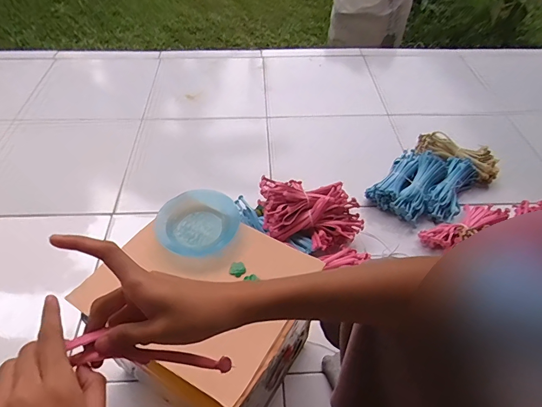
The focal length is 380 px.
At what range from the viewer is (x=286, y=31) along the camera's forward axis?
2.076 metres

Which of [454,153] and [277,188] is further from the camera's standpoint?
[454,153]

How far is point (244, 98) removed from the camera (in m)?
1.716

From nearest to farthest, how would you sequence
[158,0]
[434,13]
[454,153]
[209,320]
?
[209,320]
[454,153]
[434,13]
[158,0]

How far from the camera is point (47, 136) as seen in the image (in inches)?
47.31

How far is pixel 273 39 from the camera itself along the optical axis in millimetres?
2076

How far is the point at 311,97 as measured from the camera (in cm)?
146.3

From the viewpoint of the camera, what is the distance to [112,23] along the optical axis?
6.701ft

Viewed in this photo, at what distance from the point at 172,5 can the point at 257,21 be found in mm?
542

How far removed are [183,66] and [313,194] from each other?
40.33 inches

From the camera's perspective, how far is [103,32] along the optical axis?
1.979 m

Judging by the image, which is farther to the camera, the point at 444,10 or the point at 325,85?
the point at 444,10

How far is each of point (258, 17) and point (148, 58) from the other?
3.166 feet

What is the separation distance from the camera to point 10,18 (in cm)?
198.7

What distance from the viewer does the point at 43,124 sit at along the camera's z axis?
116.8cm

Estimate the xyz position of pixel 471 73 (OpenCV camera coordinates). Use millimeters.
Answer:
(787, -510, 1505)

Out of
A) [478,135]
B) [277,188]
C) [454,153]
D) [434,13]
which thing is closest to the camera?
[277,188]

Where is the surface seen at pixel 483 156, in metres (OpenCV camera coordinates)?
(0.549, -0.121, 0.990)

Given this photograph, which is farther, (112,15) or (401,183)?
(112,15)

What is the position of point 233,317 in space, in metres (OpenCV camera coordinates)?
(-0.029, 0.088, 0.296)

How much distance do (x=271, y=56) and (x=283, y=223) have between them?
81.8 cm

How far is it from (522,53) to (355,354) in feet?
4.907

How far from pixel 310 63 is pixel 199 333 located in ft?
4.275
